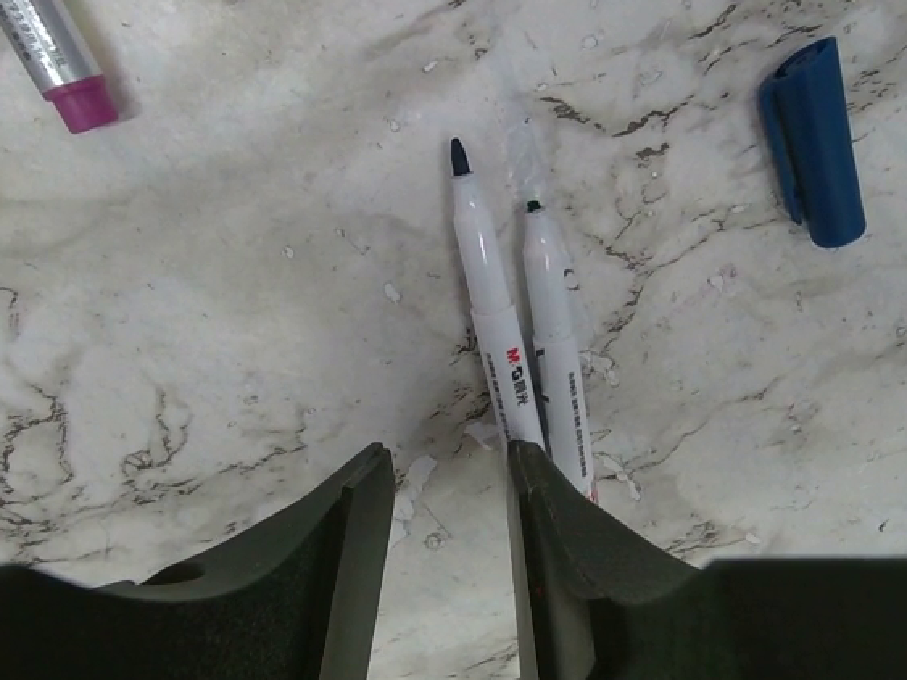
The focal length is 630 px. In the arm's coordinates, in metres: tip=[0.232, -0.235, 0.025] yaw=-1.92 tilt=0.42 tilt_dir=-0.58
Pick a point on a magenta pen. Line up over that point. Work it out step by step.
Magenta pen: pixel (34, 20)
Spot straight below the gripper: (445, 427)
Error right in the image ≈ -0.066 m
Error up in the image ≈ 0.090 m
Image right, in the arm's axes = (cos(yaw), sin(yaw)) = (cos(-1.92), sin(-1.92)) = (-0.342, -0.940)
Image up, in the arm's axes = (-sin(yaw), cos(yaw)) = (0.940, -0.342)
Move = error right × image right + error up × image up = -0.066 × (-0.342, -0.940) + 0.090 × (0.940, -0.342) = (0.107, 0.031) m
Goal = tip + move = (0.232, -0.235) + (0.107, 0.031) = (0.339, -0.204) m
Length of the move = √(0.107² + 0.031²) = 0.111 m
Lined up before moving (within 0.02 m)? 0.111 ≥ 0.02, so no
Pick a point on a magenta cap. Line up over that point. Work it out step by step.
Magenta cap: pixel (84, 105)
Spot straight below the gripper: (445, 427)
Error right in the image ≈ -0.062 m
Error up in the image ≈ 0.076 m
Image right, in the arm's axes = (cos(yaw), sin(yaw)) = (cos(-1.92), sin(-1.92)) = (-0.342, -0.940)
Image up, in the arm's axes = (-sin(yaw), cos(yaw)) = (0.940, -0.342)
Move = error right × image right + error up × image up = -0.062 × (-0.342, -0.940) + 0.076 × (0.940, -0.342) = (0.093, 0.032) m
Goal = tip + move = (0.232, -0.235) + (0.093, 0.032) = (0.325, -0.203) m
Length of the move = √(0.093² + 0.032²) = 0.098 m
Lined up before moving (within 0.02 m)? 0.098 ≥ 0.02, so no
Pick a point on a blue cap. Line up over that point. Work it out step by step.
Blue cap: pixel (804, 94)
Spot straight below the gripper: (445, 427)
Error right in the image ≈ 0.071 m
Error up in the image ≈ 0.077 m
Image right, in the arm's axes = (cos(yaw), sin(yaw)) = (cos(-1.92), sin(-1.92)) = (-0.342, -0.940)
Image up, in the arm's axes = (-sin(yaw), cos(yaw)) = (0.940, -0.342)
Move = error right × image right + error up × image up = 0.071 × (-0.342, -0.940) + 0.077 × (0.940, -0.342) = (0.048, -0.093) m
Goal = tip + move = (0.232, -0.235) + (0.048, -0.093) = (0.280, -0.328) m
Length of the move = √(0.048² + (-0.093)²) = 0.105 m
Lined up before moving (within 0.02 m)? 0.105 ≥ 0.02, so no
